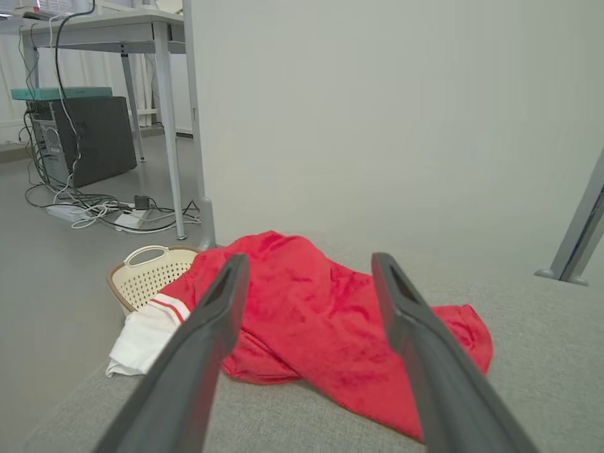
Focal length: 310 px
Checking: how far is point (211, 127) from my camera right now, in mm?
877 mm from the camera.
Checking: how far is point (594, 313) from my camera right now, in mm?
323 mm from the camera.
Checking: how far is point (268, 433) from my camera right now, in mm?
207 mm from the camera.
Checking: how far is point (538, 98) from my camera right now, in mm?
581 mm from the camera.
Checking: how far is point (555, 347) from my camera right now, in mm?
269 mm from the camera.
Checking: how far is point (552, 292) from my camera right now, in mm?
373 mm from the camera.
